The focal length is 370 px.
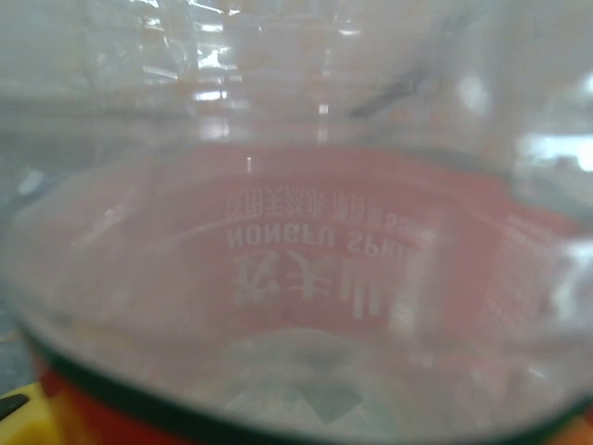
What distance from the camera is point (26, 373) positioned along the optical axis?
11.68 inches

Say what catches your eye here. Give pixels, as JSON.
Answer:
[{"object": "label", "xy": [306, 269]}]
